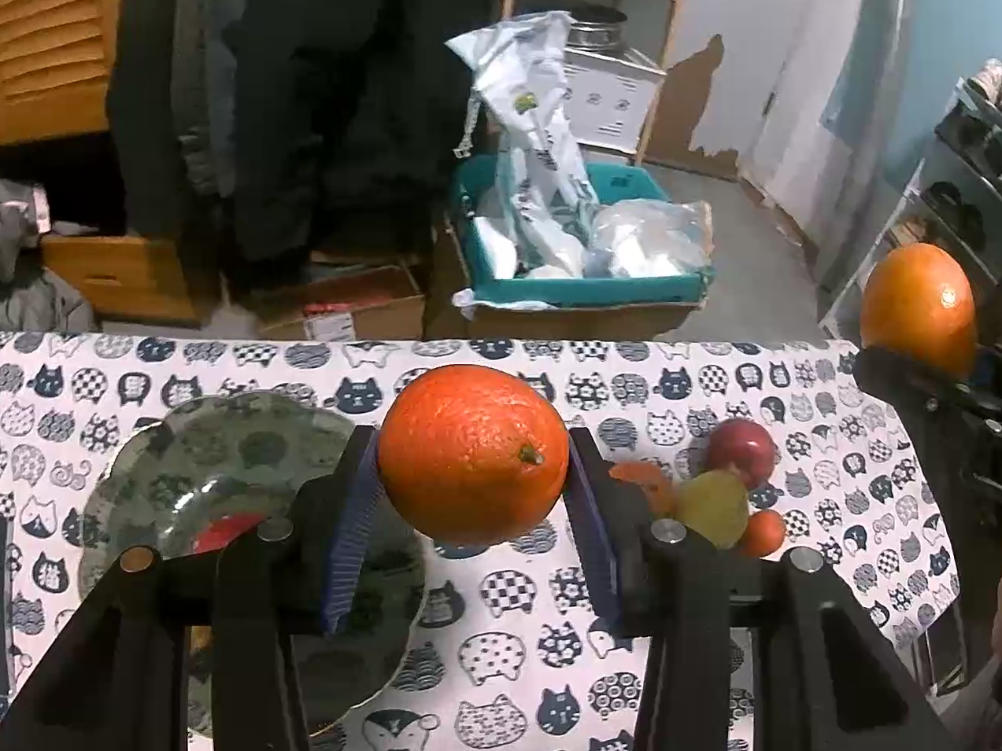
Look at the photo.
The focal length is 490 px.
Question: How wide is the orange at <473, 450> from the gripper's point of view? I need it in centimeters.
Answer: 4.2

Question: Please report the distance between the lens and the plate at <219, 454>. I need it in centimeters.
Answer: 33.7

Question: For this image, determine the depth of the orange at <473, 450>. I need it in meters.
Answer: 0.095

